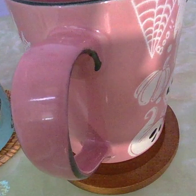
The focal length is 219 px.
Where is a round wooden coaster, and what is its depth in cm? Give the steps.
Position in the image: (146, 165)
Edge pixels: (96, 193), (179, 130)
Size in pixels = √((179 - 96)² + (193 - 130)²) = 104 px
Actual size ≈ 8.0 cm
Depth = focal length × actual size / size in pixels = 219 × 8.0 / 104 = 16.8 cm
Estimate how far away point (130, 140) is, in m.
0.14
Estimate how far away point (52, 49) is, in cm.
6.8
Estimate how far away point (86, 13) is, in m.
0.07
